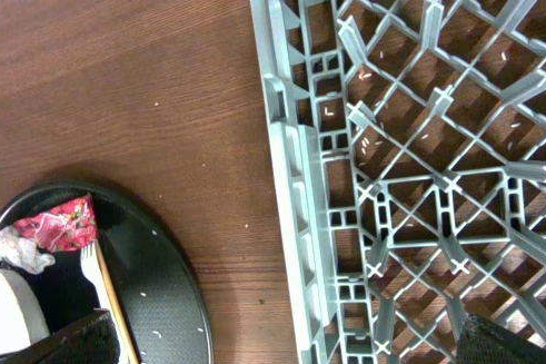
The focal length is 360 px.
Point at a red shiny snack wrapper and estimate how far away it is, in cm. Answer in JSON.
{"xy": [61, 228], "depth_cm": 41.9}
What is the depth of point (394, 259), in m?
0.318
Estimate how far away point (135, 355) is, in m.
0.423
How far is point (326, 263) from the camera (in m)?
0.310
